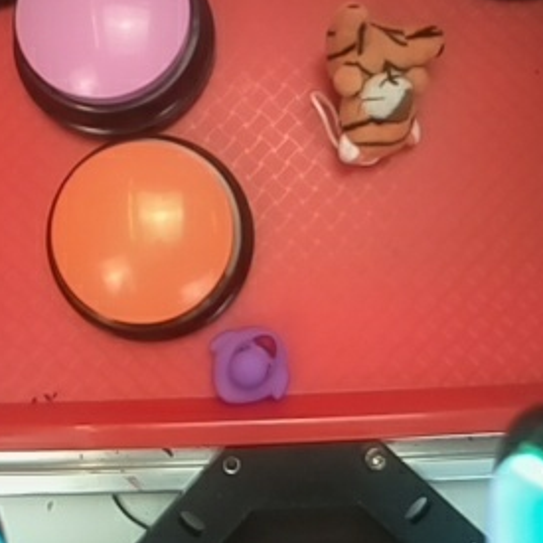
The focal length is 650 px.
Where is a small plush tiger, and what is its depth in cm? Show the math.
Pixel: (378, 62)
Opposite edges: (353, 163), (388, 27)
Apparent span = √((388 − 353)² + (163 − 27)²) = 140 px
True span ≈ 5.9 cm
Distance = focal length × true span / apparent span = 650 × 5.9 / 140 = 27.4 cm
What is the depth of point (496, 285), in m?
0.29
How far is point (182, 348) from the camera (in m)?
0.29
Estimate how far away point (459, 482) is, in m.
0.29
